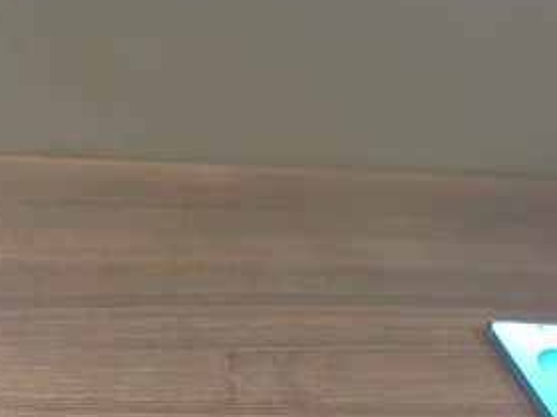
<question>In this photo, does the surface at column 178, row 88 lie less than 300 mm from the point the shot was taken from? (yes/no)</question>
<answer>no</answer>
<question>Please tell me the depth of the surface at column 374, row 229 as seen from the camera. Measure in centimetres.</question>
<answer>55.9 cm</answer>
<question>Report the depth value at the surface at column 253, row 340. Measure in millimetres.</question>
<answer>400 mm</answer>
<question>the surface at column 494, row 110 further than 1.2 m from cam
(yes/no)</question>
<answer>no</answer>
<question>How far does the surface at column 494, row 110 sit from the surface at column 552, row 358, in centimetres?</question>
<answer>32.1 cm</answer>
